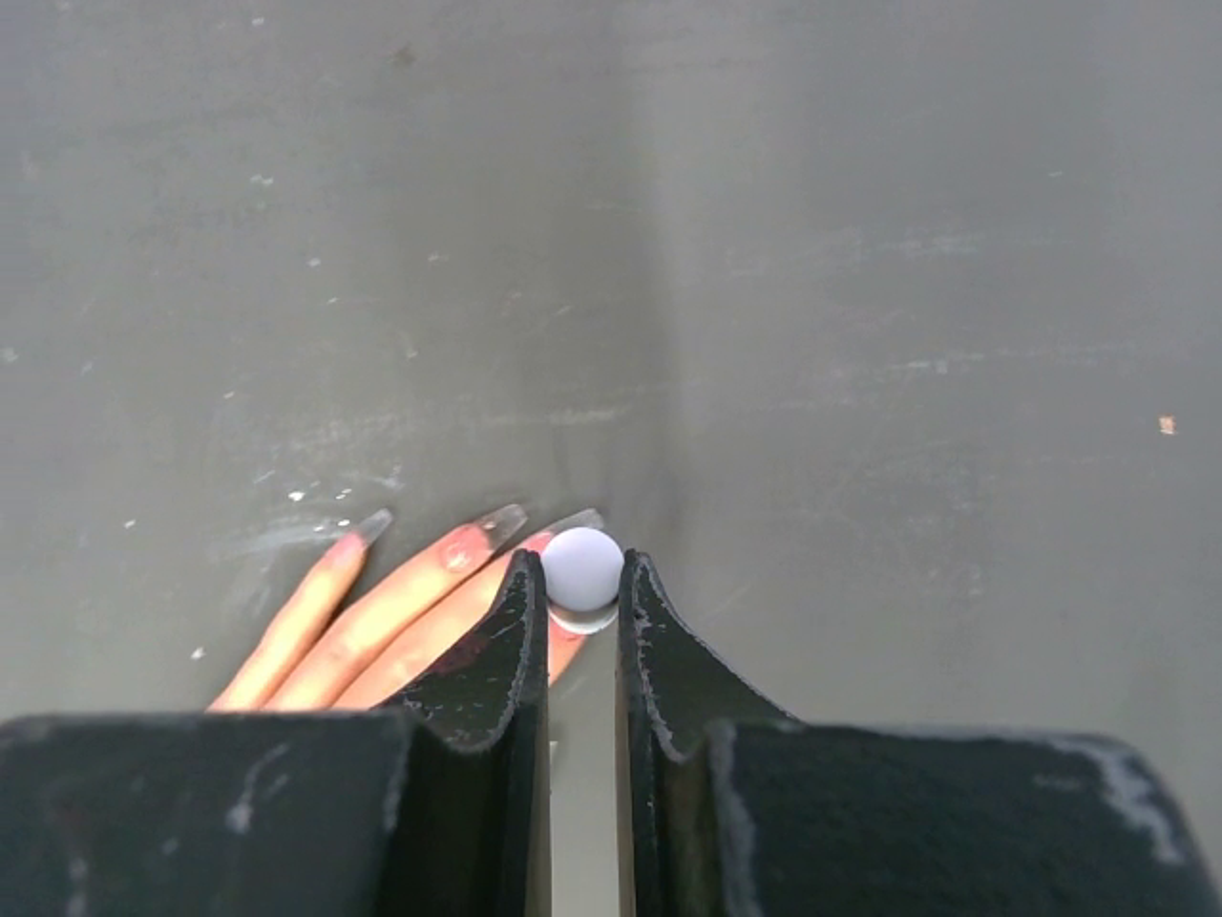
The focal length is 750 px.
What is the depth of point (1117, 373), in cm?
16.7
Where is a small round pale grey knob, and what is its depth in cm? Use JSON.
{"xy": [583, 558], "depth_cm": 13.0}
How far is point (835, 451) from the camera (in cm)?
18.0
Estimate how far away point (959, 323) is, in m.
0.17
